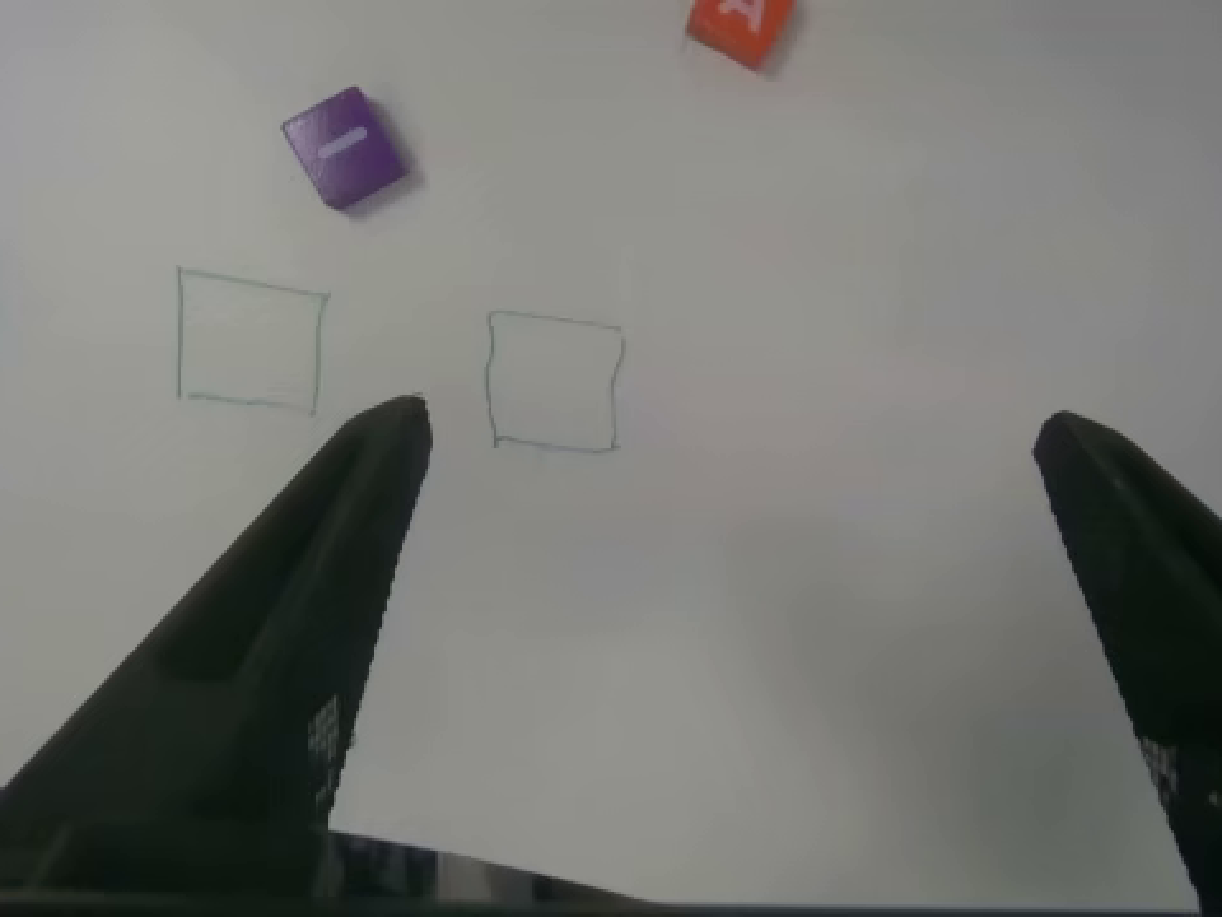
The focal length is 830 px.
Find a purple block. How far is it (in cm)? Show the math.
Location: (350, 156)
Edge pixels: (305, 171), (383, 127)
Size in the image = √((383 - 305)² + (171 - 127)²) = 90 px
Physical size ≈ 3.0 cm
Depth = focal length · physical size / size in the image = 830 · 3.0 / 90 = 27.7 cm
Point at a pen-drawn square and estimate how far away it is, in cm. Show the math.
Location: (248, 322)
Edge pixels: (180, 332), (319, 347)
Size in the image = √((319 - 180)² + (347 - 332)²) = 140 px
Physical size ≈ 4.9 cm
Depth = focal length · physical size / size in the image = 830 · 4.9 / 140 = 29.1 cm
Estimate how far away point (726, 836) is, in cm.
34.0
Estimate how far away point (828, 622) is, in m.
0.333
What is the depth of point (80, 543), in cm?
30.2
